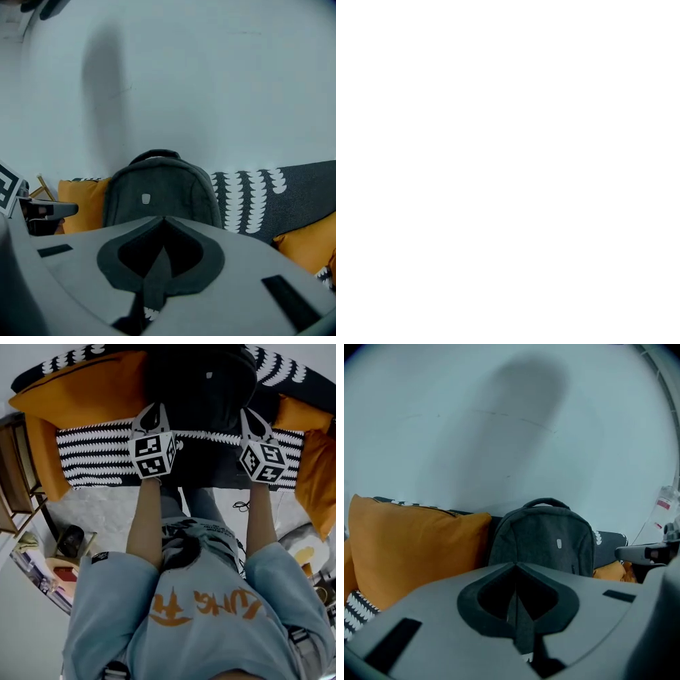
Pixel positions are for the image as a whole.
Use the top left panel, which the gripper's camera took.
Question: which of the dark grey backpack @ (159, 194) and point (180, 139) does the camera see from farther away
Answer: point (180, 139)

Question: Tell me the distance between the dark grey backpack @ (159, 194) and point (174, 164). I need it in cm. A rough figure will do. Digits only.
Answer: 7

Question: how far between point (220, 174) and point (127, 164)
I need it in cm. A rough figure will do. Digits only.
Answer: 33

Question: For this image, determine the depth of point (127, 164). I need it in cm. A rough figure will do. Digits only.
Answer: 39

